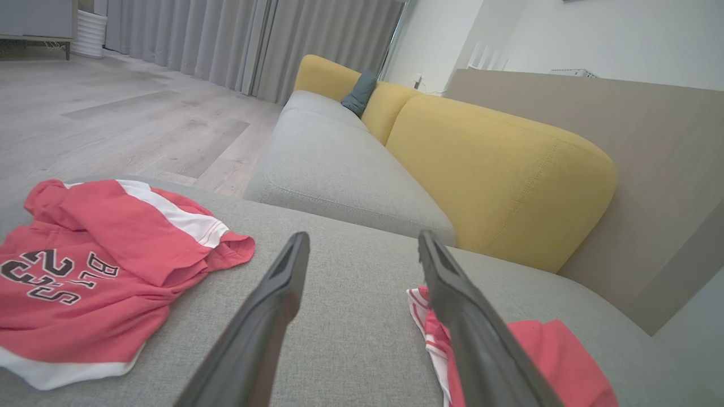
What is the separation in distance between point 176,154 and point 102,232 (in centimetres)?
129.4

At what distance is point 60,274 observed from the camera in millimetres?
190

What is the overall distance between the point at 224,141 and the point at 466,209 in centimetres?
150.4

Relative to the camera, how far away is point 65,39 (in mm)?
1941

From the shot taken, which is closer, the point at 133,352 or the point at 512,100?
the point at 133,352

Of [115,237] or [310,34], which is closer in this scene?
[115,237]

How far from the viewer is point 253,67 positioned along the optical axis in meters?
3.168

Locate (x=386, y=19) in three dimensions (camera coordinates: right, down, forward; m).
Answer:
(0.293, -2.345, 3.244)

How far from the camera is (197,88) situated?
2664mm

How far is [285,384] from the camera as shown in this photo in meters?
0.205

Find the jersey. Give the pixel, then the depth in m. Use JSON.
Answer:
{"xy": [95, 266], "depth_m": 0.210}

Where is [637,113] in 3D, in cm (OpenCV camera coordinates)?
(75.6, -28.1, 72.0)

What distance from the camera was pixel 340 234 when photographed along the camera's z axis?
433mm

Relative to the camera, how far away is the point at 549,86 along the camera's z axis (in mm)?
1029

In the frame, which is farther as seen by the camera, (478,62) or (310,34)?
(310,34)

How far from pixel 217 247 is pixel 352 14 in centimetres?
373.0

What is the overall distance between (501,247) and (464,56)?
59.15 inches

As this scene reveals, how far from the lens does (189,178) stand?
1.140 meters

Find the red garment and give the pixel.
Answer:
[538, 361]
